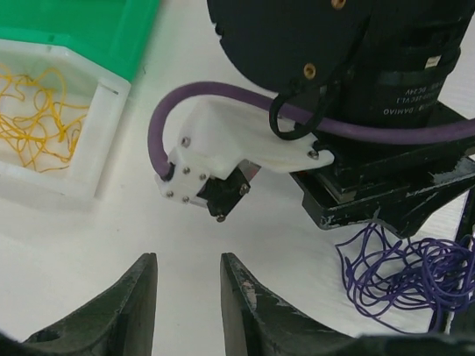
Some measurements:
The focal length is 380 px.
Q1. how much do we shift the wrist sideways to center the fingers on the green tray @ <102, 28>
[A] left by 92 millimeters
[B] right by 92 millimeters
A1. [A] left by 92 millimeters

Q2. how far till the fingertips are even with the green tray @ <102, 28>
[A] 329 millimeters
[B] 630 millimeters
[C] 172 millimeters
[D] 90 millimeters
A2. [A] 329 millimeters

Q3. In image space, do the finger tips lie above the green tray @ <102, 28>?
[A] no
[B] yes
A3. [A] no

